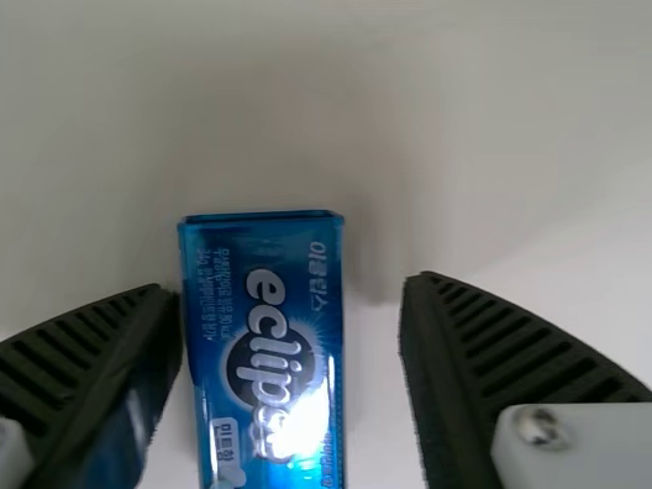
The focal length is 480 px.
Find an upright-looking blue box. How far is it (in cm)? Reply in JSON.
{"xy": [262, 271], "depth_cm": 10.6}
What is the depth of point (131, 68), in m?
0.10
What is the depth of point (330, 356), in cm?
11.2
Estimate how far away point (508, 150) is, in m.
0.12
